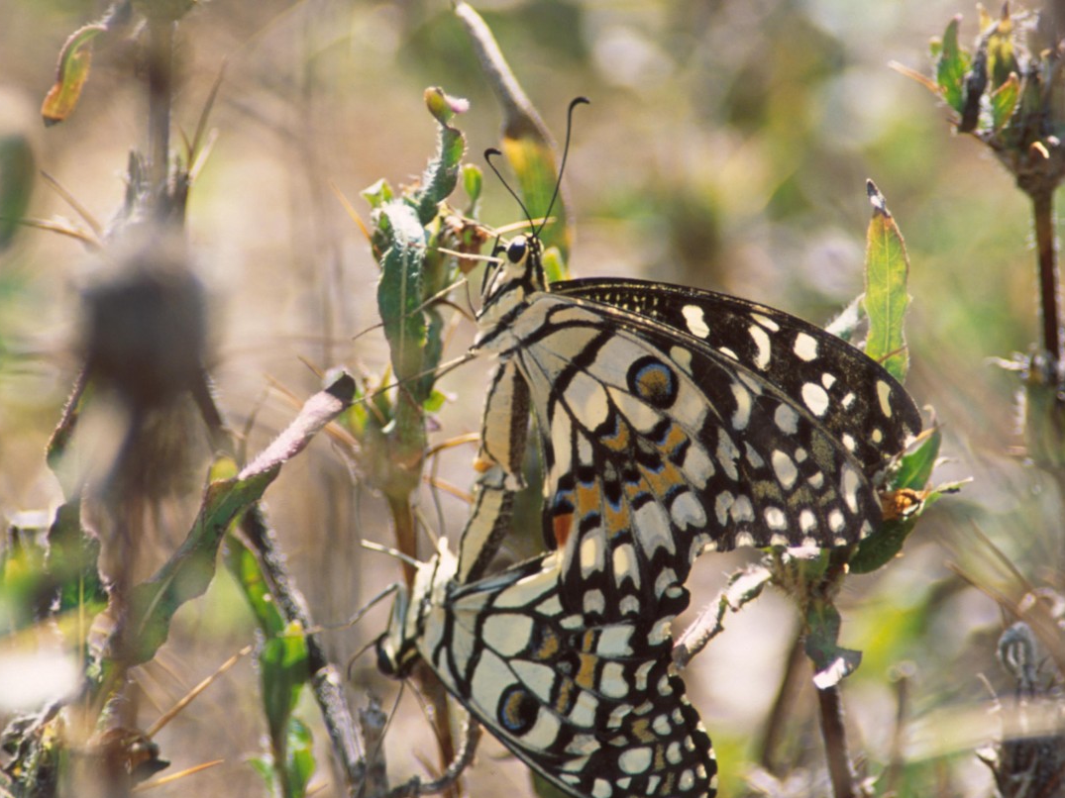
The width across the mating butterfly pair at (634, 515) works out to 54 mm.
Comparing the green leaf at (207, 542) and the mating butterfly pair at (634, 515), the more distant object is the mating butterfly pair.
